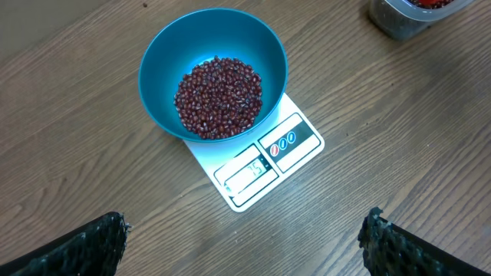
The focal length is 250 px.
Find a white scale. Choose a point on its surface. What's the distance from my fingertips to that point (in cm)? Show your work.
Where the fingertips would meet: pixel (244, 226), depth ≈ 9.5 cm
White scale: pixel (248, 163), depth ≈ 32.9 cm
Forward = object depth - fingertip depth = 32.9 - 9.5 = 23.4 cm
Right of the fingertips ≈ 0.3 cm
Down from the fingertips ≈ -0.1 cm
Distance = sqrt(forward^2 + right^2 + down^2) = sqrt(23.4^2 + 0.3^2 + (-0.1)^2) = 23.4 cm
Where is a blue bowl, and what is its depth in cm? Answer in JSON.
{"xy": [220, 31], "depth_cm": 32.6}
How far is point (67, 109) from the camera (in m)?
0.39
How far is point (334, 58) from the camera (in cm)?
38.6
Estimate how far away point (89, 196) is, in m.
0.35
